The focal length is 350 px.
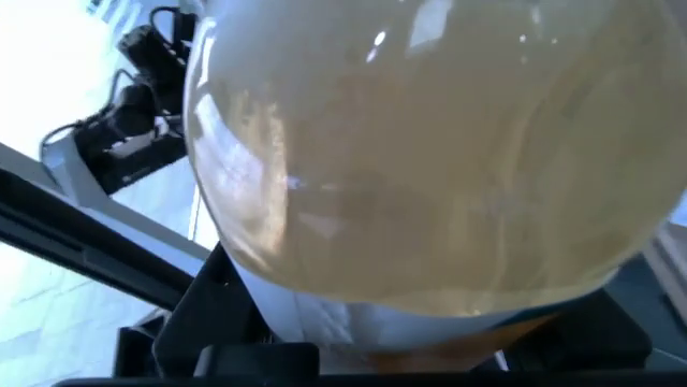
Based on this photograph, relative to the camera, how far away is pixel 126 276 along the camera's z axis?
0.232 m

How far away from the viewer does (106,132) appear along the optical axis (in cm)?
37.0

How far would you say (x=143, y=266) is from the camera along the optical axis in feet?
0.788

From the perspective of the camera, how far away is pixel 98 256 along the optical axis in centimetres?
21.7

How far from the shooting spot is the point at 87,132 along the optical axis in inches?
14.48

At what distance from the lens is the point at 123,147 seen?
1.255 ft
